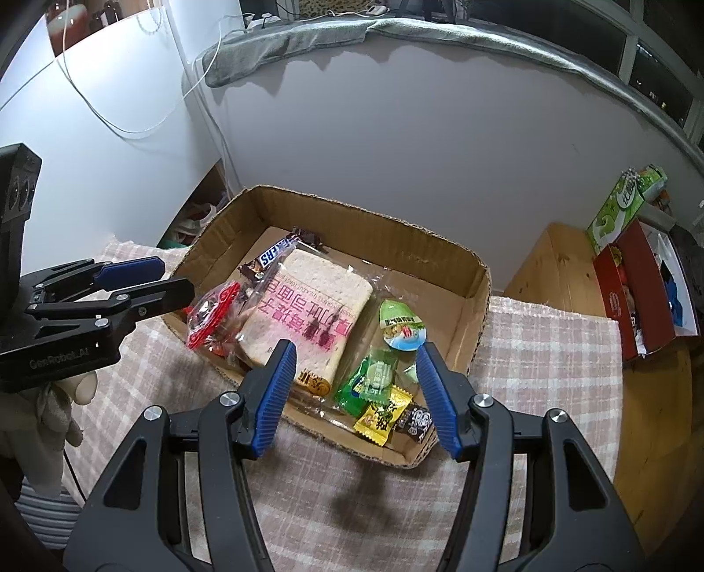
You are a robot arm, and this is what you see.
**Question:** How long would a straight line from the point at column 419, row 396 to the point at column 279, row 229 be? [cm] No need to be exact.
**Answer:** Straight line: 23 centimetres.

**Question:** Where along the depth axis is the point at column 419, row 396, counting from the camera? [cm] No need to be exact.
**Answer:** I'd estimate 20 centimetres.

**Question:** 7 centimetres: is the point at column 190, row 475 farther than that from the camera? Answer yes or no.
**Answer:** Yes.

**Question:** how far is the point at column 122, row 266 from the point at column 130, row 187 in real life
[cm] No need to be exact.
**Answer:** It comes to 44 centimetres.

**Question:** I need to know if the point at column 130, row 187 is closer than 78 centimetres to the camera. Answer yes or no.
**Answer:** Yes.

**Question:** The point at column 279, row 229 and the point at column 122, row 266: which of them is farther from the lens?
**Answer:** The point at column 279, row 229 is more distant.

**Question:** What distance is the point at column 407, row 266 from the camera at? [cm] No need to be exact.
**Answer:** Roughly 25 centimetres.

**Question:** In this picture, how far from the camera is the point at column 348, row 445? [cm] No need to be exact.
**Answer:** It's 14 centimetres away.

